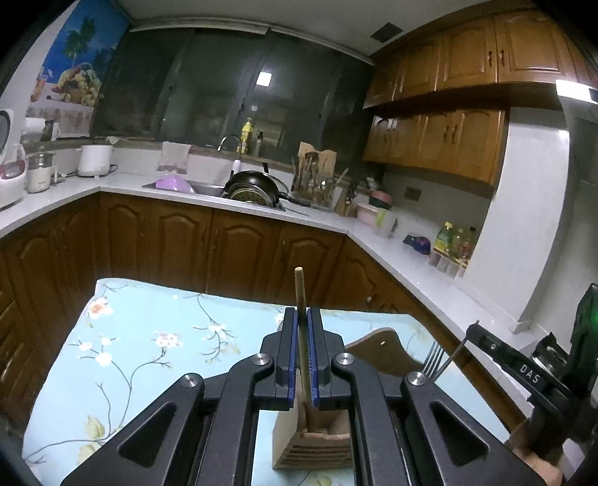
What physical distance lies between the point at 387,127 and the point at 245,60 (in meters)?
1.209

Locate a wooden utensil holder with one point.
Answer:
(313,445)

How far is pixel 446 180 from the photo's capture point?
3.800 feet

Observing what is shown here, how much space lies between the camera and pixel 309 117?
162.7cm

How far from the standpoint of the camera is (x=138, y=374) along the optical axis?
0.205 meters

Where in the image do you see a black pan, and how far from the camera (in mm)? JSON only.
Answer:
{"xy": [254, 186], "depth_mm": 1112}

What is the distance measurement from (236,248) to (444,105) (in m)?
1.321

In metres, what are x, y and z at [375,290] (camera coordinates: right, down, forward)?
(0.307, 0.134, 0.896)

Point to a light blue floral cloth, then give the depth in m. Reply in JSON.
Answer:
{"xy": [149, 336], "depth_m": 0.268}

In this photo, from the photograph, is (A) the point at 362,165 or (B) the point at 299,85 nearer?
(B) the point at 299,85

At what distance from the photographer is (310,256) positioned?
3.775ft

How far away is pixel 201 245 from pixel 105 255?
55.7 centimetres

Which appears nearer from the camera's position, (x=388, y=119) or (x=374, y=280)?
(x=374, y=280)

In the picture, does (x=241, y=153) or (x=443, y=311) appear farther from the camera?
(x=241, y=153)

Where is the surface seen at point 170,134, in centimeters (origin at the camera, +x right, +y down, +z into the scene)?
(-94.8, -90.0, 136.9)

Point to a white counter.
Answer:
(262, 209)

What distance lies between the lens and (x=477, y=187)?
928mm

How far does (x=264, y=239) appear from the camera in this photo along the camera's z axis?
107.5 centimetres

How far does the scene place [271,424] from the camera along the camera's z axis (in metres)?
0.216

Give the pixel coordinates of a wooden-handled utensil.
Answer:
(301, 287)

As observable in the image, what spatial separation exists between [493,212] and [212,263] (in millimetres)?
1282

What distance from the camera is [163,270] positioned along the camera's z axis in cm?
102.4

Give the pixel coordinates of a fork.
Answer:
[432,360]
